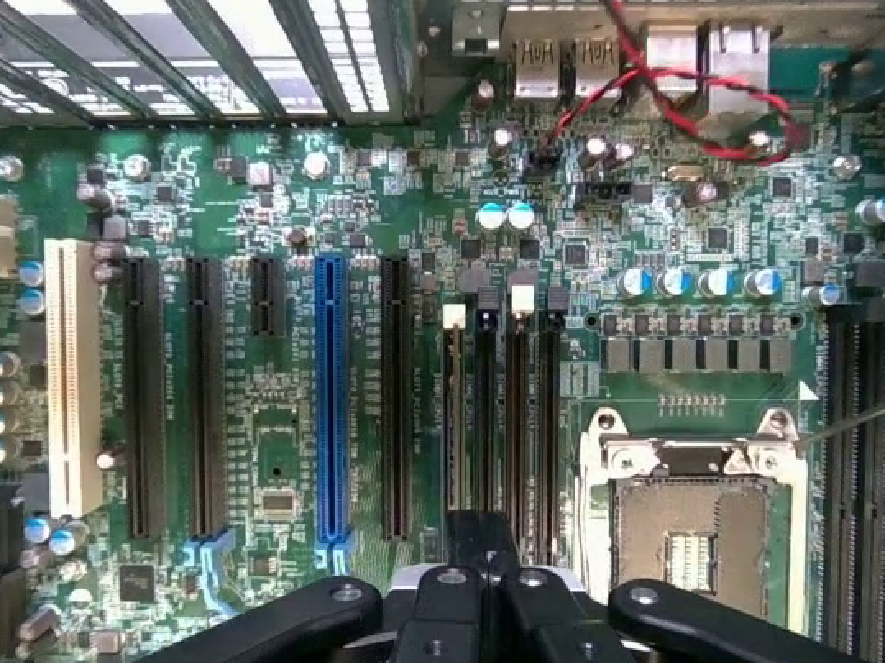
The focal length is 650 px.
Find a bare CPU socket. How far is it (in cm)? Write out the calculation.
Location: (692, 537)
Endpoints: (607, 518), (806, 520)
Apparent size = √((806 - 607)² + (520 - 518)²) = 199 px
Real size ≈ 6.6 cm
Depth = focal length × real size / apparent size = 650 × 6.6 / 199 = 21.6 cm
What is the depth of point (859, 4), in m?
0.17
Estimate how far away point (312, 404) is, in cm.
21.1
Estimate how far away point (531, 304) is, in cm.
19.1
